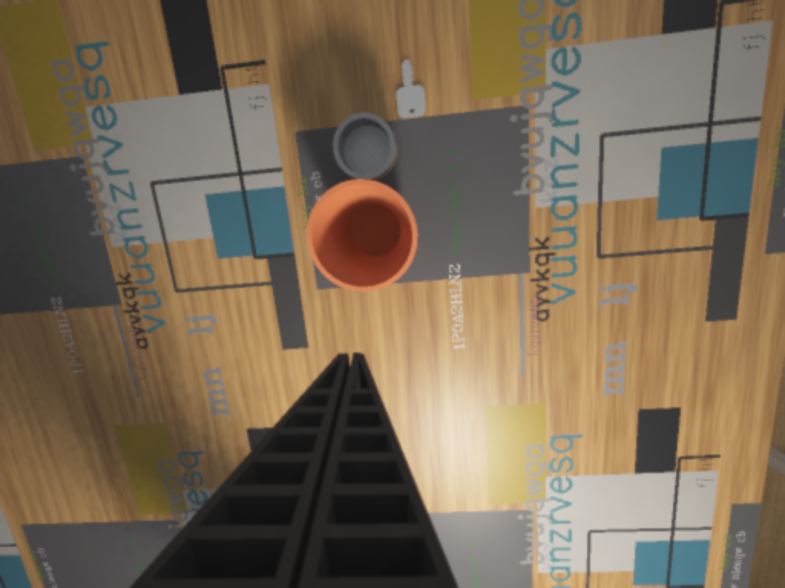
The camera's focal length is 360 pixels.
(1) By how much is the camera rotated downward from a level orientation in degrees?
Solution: 77
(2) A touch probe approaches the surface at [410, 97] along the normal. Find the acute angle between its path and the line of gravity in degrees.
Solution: 0
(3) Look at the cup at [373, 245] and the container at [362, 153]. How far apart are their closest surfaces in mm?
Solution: 12
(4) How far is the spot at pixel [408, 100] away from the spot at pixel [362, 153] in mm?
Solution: 53
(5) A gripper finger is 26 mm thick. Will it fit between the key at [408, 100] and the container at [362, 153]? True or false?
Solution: false
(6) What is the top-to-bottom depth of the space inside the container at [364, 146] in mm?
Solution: 21
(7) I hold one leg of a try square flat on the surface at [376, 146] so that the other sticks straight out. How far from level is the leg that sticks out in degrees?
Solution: 90
